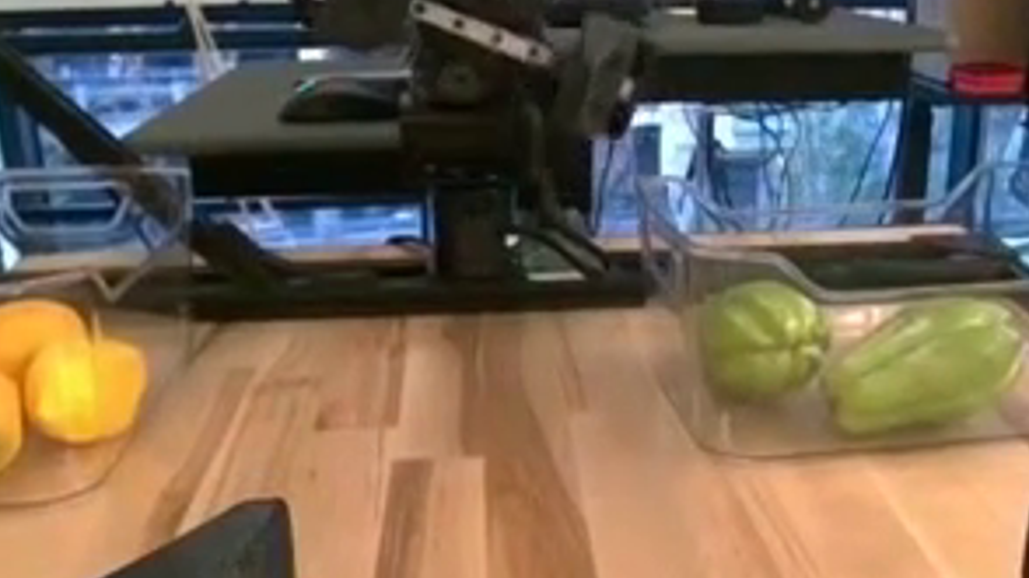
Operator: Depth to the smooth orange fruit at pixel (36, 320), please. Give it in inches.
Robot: 22 in
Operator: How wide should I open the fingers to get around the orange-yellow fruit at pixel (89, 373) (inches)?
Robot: 2 in
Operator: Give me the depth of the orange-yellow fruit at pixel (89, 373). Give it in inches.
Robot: 22 in
